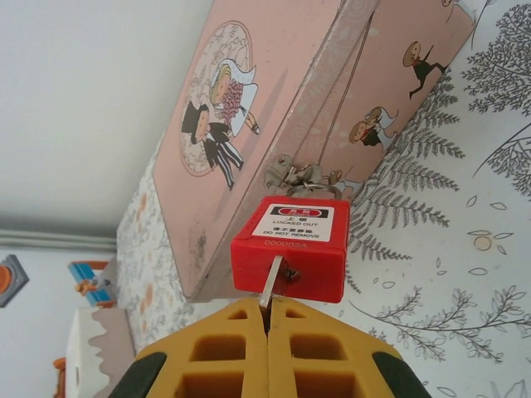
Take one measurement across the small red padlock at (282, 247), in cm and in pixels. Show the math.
True span ≈ 3.8 cm
Endpoints: (231, 243), (346, 252)
Span in the image = √((346 − 231)² + (252 − 243)²) = 115 px
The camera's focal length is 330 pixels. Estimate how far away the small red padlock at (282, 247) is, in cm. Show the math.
Depth = focal length × true span ÷ span in the image = 330 × 3.8 ÷ 115 = 10.9 cm
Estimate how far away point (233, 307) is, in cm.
8.5
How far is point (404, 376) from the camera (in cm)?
5.7
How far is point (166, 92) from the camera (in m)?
0.596
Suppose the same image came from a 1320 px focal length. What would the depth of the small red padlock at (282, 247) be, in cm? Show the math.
Depth = focal length × true span ÷ span in the image = 1320 × 3.8 ÷ 115 = 43.6 cm
